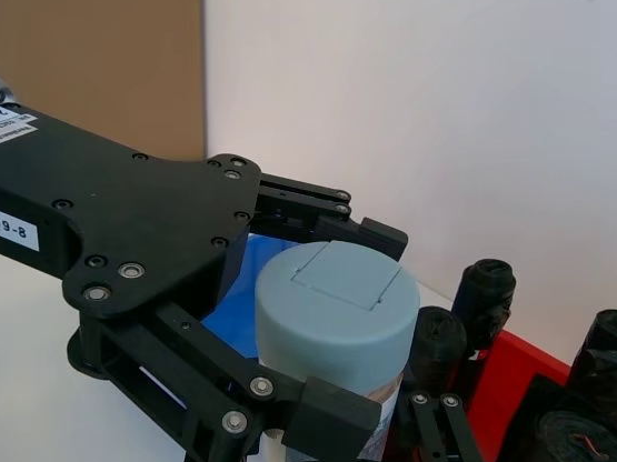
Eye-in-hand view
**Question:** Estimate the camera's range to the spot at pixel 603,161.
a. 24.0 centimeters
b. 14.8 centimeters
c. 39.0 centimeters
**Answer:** c.

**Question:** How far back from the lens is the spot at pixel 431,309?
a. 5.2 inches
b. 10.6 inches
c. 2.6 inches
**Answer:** b.

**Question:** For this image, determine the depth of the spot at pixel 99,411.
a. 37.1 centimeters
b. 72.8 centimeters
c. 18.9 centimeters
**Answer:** a.

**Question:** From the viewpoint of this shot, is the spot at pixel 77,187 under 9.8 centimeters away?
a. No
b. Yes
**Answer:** a.

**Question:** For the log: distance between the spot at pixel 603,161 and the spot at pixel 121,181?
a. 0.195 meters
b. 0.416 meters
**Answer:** b.

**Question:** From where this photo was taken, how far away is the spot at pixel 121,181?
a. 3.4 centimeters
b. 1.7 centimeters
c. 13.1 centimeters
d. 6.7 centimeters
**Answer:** c.

